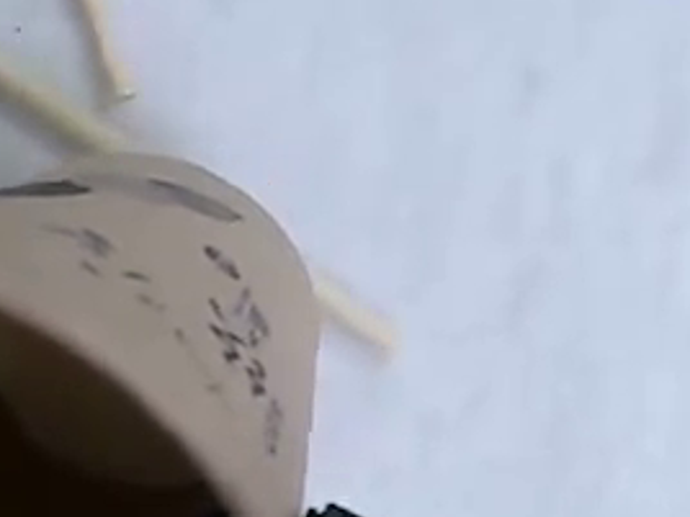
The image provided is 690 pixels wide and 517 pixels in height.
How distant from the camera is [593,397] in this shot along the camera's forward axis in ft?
0.655

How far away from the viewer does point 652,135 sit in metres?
0.199

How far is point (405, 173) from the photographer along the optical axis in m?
0.197

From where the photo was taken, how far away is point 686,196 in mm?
199

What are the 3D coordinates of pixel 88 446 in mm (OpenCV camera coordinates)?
(-41, 30, 184)

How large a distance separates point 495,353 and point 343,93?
0.166 ft

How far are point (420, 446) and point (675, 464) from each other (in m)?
0.045

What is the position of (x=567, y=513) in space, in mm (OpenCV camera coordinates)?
(39, 45, 200)

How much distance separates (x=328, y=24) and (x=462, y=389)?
65 mm

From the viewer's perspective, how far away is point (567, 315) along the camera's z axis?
0.653ft

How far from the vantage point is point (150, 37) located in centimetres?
19.5

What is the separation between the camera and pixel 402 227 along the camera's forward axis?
0.648ft

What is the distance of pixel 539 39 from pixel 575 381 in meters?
0.058

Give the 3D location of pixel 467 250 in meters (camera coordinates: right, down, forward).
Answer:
(0.021, -0.001, 0.198)

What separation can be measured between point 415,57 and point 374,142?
0.60 inches

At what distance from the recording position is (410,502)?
7.82 inches

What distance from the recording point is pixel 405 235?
19.8 centimetres

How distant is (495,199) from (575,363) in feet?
0.104
